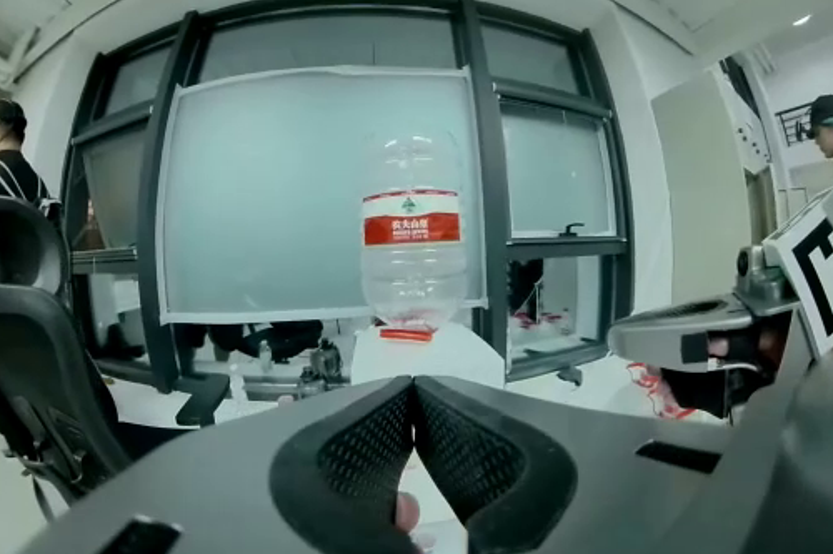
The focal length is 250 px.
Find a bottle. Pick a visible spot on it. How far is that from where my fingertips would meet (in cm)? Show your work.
Where the fingertips would meet: pixel (423, 369), depth: about 11.0 cm
Bottle: pixel (414, 257), depth: about 46.2 cm
Ahead = object depth - fingertip depth = 46.2 - 11.0 = 35.2 cm
Right of the fingertips: about 0.7 cm
Down from the fingertips: about -4.9 cm
Straight-line distance = sqrt(ahead^2 + right^2 + down^2) = sqrt(35.2^2 + 0.7^2 + (-4.9)^2) = 35.5 cm
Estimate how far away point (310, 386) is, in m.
0.87
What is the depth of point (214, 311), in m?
1.00
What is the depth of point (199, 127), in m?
0.96
